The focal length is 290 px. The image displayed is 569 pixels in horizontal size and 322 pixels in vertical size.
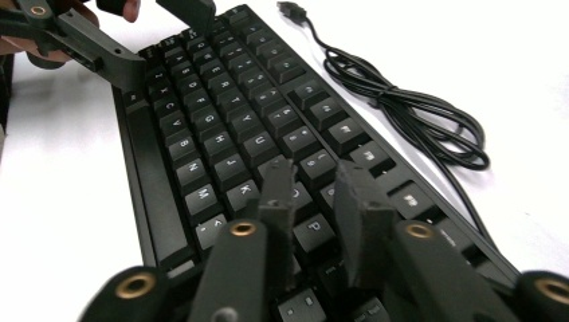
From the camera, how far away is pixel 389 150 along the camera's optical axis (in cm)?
14.0

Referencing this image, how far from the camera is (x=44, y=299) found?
0.470ft

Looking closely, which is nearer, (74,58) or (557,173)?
(557,173)

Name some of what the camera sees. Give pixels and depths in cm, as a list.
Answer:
- keyboard (222, 126): 16.8 cm

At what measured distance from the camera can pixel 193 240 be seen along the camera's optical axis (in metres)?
0.14

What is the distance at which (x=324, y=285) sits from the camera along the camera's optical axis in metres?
0.11

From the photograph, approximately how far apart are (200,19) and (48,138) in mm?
144

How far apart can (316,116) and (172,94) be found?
10.2cm

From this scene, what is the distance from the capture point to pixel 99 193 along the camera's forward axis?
177 mm

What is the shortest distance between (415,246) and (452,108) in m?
0.12

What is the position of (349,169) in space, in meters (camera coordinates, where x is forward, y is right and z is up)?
(0.086, 0.019, -0.003)

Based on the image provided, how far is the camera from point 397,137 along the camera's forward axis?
16.8 centimetres

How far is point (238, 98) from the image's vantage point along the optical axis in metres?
0.18

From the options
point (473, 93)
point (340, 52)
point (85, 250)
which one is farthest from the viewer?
point (340, 52)

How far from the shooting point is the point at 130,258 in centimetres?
14.8

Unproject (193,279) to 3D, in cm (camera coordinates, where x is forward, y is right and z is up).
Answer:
(6.6, -2.0, -2.7)

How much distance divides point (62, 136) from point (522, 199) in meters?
0.29

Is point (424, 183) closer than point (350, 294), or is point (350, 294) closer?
point (350, 294)
